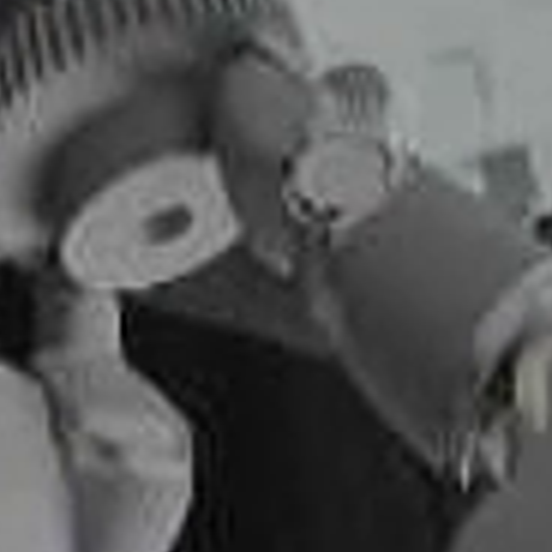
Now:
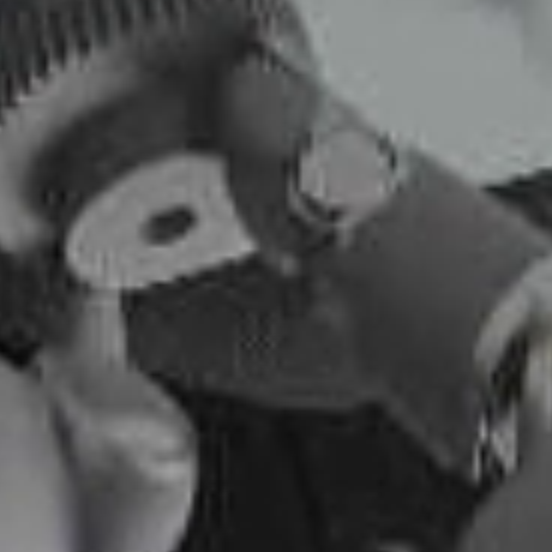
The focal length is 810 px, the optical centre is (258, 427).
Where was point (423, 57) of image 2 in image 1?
out of view
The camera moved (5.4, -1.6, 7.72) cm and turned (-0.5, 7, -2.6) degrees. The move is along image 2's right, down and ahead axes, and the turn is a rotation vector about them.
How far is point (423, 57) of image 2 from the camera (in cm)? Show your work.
Same point in image 1: out of view, so can't triangulate
Depth by eye ≈ 18.9 cm
